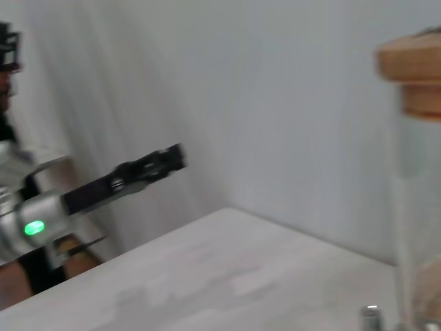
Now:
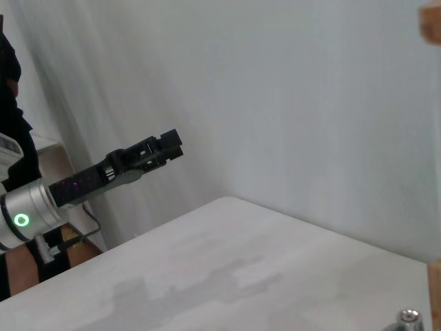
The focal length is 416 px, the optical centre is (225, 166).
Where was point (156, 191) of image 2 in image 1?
[160, 201]
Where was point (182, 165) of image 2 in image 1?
[185, 176]
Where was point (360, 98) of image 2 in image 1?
[348, 115]
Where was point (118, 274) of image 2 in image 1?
[120, 282]
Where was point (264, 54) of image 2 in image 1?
[260, 73]
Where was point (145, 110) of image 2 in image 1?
[149, 123]
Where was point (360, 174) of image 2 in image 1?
[350, 187]
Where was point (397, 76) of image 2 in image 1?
[381, 96]
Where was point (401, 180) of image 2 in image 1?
[388, 193]
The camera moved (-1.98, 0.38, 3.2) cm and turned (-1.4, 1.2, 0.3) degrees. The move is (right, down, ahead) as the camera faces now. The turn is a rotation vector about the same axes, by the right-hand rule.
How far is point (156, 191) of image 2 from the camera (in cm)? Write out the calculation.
Same point in image 1: (160, 201)
Lens distortion: small
Without the rotation = (160, 201) rotated by (1.4, -1.2, -0.3) degrees = (151, 191)
Shift in x = 151 - 156 = -5 px, too small to triangulate
Depth ~ 127.9 cm
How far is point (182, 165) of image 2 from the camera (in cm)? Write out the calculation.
Same point in image 1: (185, 176)
Lens distortion: small
Without the rotation = (185, 176) rotated by (1.4, -1.2, -0.3) degrees = (176, 166)
Shift in x = 176 - 182 = -6 px, too small to triangulate
Depth ~ 107.9 cm
